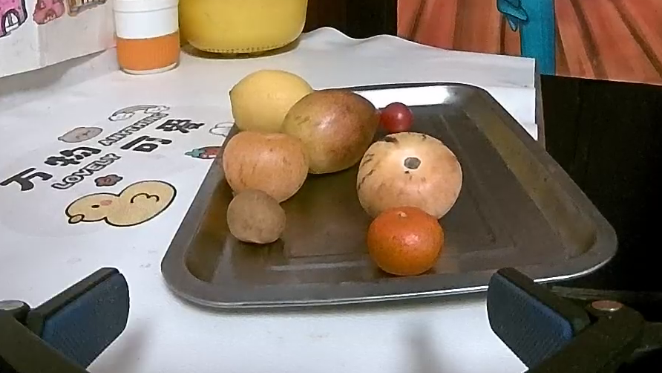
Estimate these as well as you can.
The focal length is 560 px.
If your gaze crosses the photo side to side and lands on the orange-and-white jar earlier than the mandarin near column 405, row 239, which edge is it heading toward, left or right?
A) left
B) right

B)

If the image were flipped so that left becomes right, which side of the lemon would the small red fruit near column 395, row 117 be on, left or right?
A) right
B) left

B)

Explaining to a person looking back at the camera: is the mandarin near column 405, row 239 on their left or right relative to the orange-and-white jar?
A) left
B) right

A)

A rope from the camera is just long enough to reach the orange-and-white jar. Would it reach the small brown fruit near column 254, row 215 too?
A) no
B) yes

B)

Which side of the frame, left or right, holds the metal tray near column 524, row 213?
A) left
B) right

B)

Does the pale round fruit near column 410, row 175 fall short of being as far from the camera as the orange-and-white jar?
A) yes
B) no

A)

